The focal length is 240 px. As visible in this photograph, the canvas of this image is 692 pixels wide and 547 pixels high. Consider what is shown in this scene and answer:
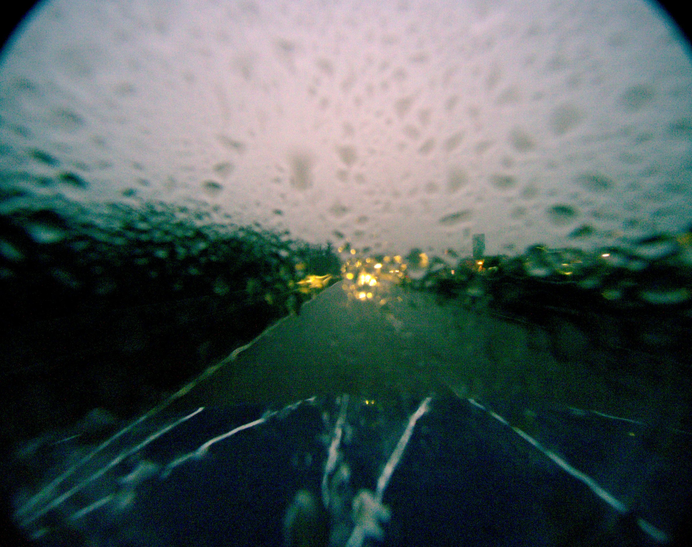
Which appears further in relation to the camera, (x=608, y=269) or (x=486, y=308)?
(x=608, y=269)

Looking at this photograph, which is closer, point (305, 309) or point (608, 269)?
point (305, 309)

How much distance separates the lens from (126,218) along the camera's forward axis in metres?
60.8

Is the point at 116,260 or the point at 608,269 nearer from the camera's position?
the point at 608,269

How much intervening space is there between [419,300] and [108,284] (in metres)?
39.7

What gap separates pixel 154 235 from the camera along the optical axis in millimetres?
50704

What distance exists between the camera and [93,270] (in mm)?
35071

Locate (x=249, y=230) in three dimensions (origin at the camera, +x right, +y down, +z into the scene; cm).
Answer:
(-2355, -1083, 5830)

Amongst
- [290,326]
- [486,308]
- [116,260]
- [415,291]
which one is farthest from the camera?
[116,260]

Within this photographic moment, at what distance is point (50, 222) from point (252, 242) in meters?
40.1

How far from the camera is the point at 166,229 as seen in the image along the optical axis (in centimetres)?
5670

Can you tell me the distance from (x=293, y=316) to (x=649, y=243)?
56.9m

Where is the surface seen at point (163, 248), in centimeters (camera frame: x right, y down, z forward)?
(-3665, -555, 4852)

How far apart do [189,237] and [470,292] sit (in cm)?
5146

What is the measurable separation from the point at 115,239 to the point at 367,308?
61922 mm

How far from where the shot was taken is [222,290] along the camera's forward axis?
4033cm

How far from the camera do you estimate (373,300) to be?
1469cm

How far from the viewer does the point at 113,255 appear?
161 feet

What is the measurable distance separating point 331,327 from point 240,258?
56.1 meters

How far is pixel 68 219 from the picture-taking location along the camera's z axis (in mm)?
52438

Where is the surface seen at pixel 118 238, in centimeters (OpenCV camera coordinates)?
(-4735, -777, 5019)

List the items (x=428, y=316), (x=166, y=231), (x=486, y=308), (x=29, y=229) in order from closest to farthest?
(x=428, y=316), (x=486, y=308), (x=29, y=229), (x=166, y=231)

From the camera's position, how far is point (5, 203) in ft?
135
